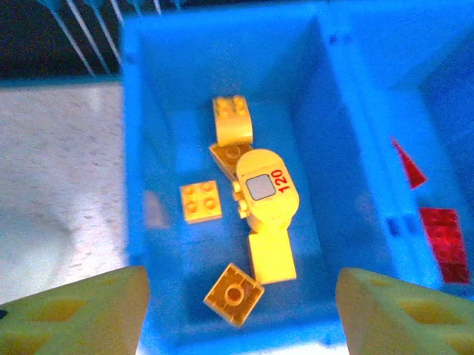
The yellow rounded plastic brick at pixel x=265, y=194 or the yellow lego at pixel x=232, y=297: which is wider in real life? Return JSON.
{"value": "yellow rounded plastic brick"}
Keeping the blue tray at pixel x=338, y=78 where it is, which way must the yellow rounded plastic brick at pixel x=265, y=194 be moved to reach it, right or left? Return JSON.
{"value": "right"}
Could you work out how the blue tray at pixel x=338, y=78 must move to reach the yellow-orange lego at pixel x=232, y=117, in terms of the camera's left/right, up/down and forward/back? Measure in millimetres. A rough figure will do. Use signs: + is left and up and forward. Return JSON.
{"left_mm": 72, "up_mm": -13, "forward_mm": 69}
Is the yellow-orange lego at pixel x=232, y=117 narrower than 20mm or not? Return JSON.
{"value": false}
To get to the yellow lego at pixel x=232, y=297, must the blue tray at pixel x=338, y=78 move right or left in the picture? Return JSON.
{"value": "left"}
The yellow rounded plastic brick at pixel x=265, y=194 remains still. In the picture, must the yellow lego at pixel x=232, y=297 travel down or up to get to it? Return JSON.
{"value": "up"}
